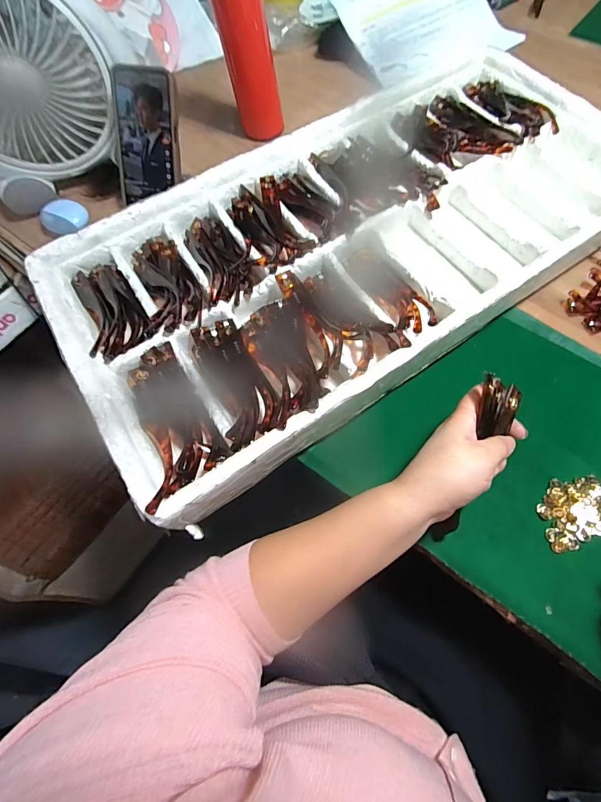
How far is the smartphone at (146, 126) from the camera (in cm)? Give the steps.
Edge pixels: (138, 65), (149, 197)
Physical span parallel to the image plane ≈ 16.8 cm
Span in pixels = √((149 - 138)² + (197 - 65)²) = 132 px
Focal length ≈ 370 px
Depth = focal length · physical span / span in pixels = 370 · 16.8 / 132 = 47.1 cm
